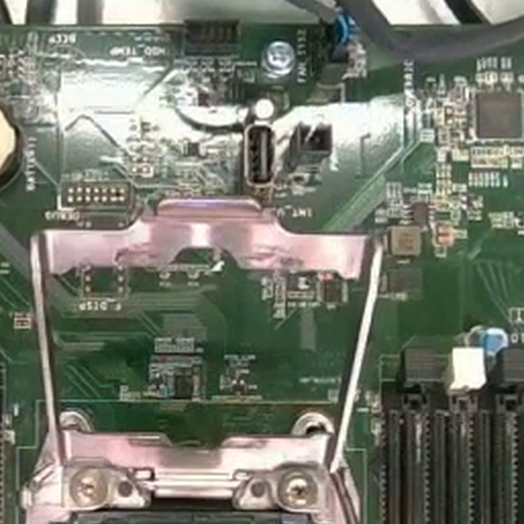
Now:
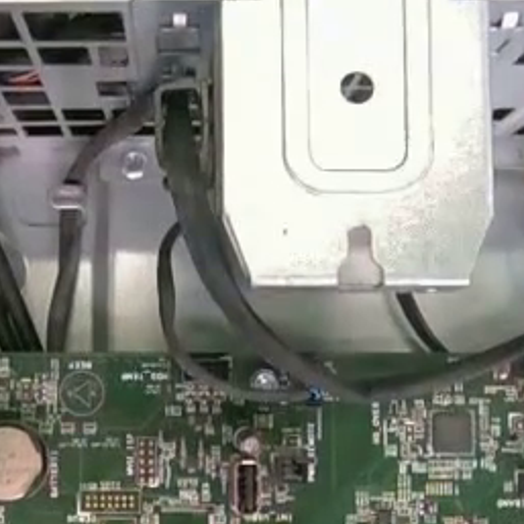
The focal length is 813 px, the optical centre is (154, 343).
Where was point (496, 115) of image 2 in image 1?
out of view
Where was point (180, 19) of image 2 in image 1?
out of view
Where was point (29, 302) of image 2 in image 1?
out of view
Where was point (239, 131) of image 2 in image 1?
out of view
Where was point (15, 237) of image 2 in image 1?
out of view
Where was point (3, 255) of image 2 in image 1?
out of view
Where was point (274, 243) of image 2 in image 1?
out of view
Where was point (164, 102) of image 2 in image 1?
out of view
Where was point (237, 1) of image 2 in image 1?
out of view
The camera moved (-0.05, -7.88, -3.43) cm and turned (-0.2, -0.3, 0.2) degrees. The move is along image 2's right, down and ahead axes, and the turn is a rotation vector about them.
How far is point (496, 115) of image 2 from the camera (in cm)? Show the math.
Same point in image 1: out of view, so can't triangulate
Depth ~ 21.3 cm
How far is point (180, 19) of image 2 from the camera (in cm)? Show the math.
Same point in image 1: out of view, so can't triangulate
Depth ~ 15.4 cm
